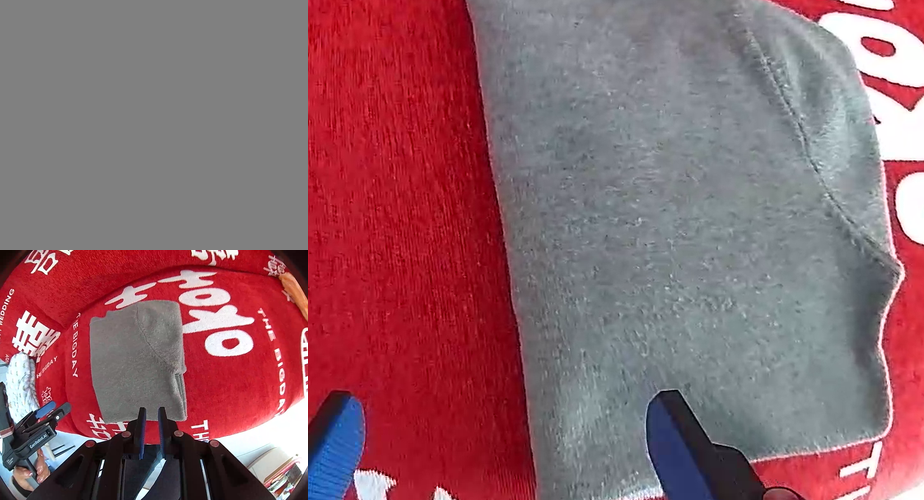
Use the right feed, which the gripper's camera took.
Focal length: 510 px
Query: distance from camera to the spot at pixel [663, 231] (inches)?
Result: 8.6 inches
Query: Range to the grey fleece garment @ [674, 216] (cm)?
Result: 22.0 centimeters
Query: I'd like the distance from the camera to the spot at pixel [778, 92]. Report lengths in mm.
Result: 240 millimeters
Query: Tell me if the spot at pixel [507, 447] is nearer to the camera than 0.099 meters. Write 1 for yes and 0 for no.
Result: 0
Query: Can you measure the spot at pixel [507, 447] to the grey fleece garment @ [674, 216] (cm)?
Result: 14.1 centimeters
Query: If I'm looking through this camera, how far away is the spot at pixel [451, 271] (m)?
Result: 0.247 meters
